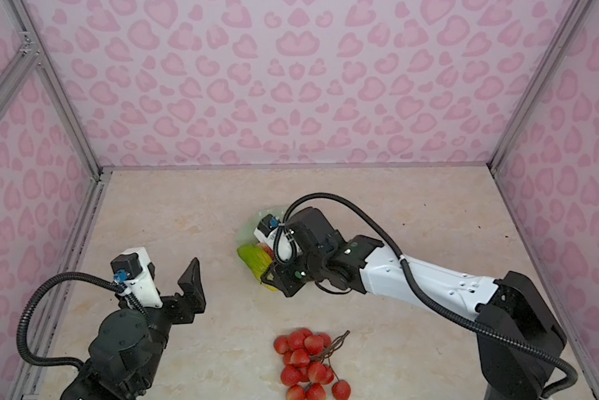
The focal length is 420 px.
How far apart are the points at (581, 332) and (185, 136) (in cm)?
108.9
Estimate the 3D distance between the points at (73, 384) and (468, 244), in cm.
92.9
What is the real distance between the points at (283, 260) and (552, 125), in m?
0.784
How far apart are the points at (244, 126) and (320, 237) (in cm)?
56.9
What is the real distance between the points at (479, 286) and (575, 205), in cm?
63.8
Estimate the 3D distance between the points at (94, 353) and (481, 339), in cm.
45.0
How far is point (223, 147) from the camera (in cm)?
121.8
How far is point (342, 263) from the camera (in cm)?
63.6
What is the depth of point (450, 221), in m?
1.114
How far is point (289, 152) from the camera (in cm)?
123.2
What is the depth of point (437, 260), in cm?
103.7
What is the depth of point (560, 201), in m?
1.018
